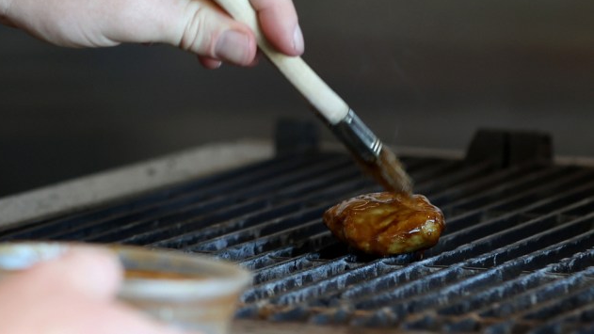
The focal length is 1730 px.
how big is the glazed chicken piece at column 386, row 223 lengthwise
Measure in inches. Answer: Around 2.4in
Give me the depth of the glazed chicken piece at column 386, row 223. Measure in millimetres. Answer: Around 867mm
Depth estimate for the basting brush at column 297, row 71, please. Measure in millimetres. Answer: Around 877mm
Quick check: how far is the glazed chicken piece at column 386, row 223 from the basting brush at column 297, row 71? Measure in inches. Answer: Around 3.5in
